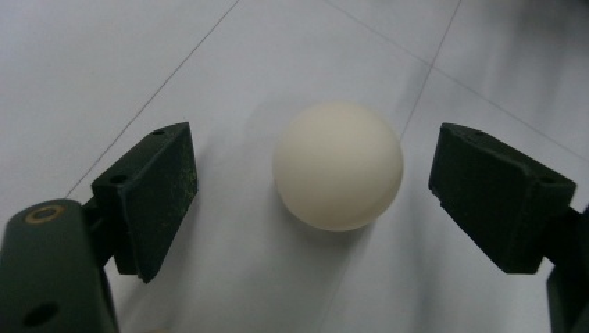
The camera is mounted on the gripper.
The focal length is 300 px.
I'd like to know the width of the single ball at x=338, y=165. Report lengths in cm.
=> 3.7cm
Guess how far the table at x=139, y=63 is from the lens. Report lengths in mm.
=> 114mm
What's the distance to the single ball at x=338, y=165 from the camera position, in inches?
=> 3.0in
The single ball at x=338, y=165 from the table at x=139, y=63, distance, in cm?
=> 8.9cm
